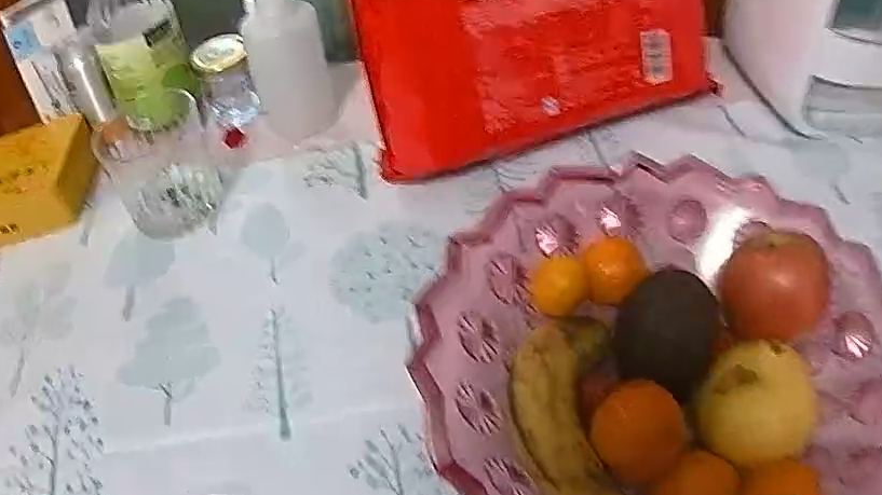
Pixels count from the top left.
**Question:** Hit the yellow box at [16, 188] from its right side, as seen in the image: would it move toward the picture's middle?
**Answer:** No.

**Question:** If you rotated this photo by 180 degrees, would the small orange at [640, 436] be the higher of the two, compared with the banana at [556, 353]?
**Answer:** Yes.

